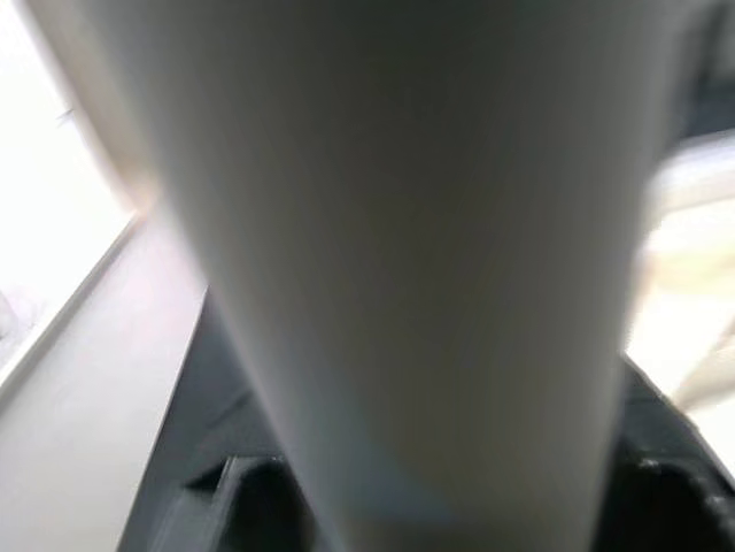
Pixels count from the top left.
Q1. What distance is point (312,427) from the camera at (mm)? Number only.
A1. 61

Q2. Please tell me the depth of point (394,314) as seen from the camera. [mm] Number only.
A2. 52

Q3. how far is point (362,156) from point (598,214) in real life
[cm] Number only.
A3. 2.6

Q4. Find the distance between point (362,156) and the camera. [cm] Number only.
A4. 4.5

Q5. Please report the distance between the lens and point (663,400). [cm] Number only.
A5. 6.5

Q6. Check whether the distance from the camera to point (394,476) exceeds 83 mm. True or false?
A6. False

